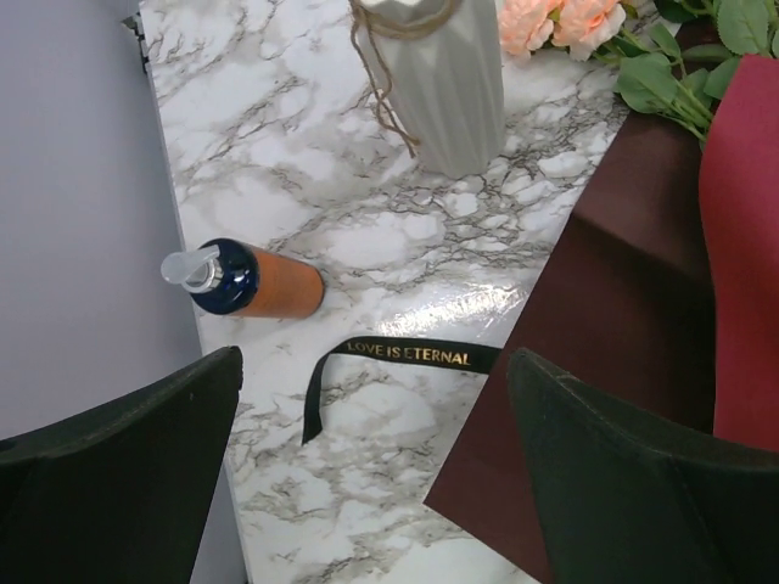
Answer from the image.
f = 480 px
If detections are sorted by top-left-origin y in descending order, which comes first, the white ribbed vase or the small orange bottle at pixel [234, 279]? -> the small orange bottle
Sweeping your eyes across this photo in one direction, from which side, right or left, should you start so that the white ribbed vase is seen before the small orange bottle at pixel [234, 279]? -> right
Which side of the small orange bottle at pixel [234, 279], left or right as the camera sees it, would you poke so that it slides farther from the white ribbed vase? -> right
